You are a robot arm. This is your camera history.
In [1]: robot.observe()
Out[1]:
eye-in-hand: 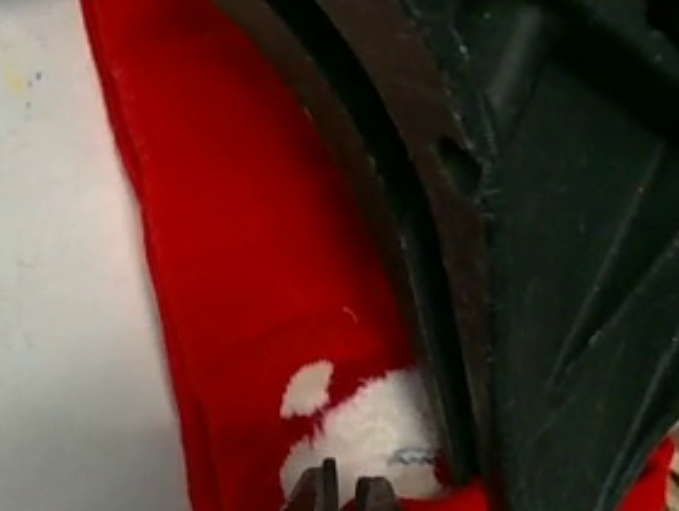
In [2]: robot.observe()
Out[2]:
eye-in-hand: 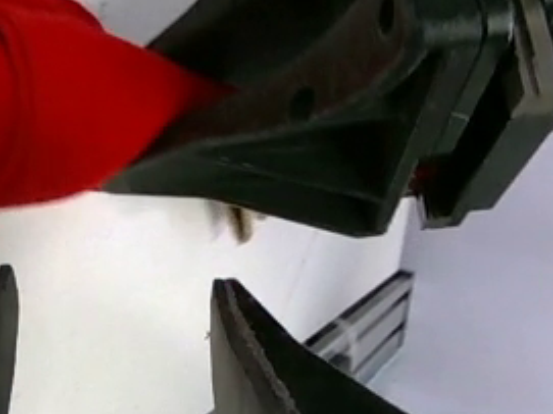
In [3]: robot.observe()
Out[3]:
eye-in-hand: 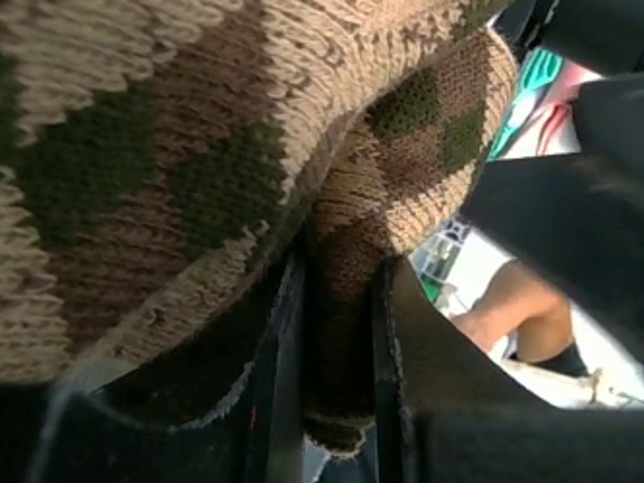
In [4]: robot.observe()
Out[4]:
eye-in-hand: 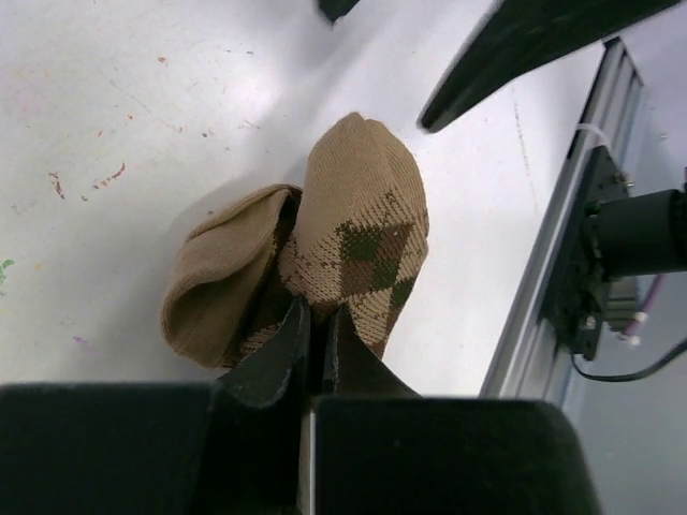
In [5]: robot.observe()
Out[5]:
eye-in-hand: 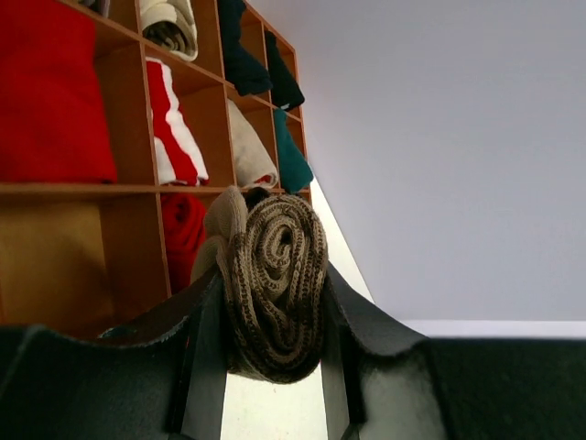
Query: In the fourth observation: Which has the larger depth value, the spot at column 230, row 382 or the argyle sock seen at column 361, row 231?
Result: The argyle sock seen at column 361, row 231.
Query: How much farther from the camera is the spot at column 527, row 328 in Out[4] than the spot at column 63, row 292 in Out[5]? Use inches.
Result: 3.9in.
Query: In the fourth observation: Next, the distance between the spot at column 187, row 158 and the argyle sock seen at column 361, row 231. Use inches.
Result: 3.1in.
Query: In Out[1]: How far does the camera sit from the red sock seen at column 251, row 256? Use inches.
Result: 6.8in.
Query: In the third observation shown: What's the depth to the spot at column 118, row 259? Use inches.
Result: 3.6in.
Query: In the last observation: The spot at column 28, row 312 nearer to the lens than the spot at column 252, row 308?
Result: No.
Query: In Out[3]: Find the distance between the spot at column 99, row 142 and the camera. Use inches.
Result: 3.1in.
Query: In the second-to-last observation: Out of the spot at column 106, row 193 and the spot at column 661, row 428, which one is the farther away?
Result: The spot at column 661, row 428.
